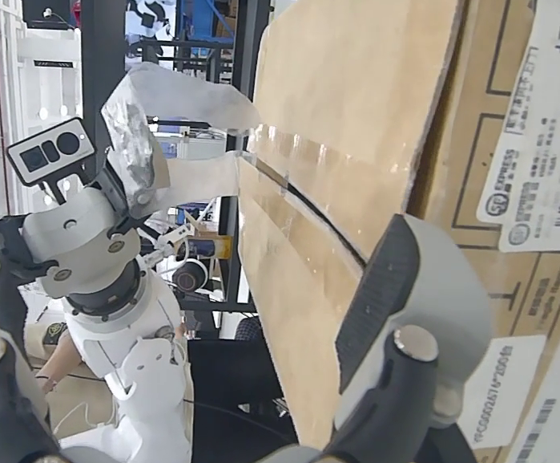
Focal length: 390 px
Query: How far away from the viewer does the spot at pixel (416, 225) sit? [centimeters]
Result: 9.9cm.
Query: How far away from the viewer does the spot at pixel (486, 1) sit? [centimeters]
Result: 10.2cm.
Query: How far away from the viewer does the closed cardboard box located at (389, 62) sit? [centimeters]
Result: 13.0cm.
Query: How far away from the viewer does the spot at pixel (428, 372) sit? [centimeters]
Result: 7.8cm.
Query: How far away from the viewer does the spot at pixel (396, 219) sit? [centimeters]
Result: 10.2cm.
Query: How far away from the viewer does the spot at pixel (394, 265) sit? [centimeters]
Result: 9.5cm.
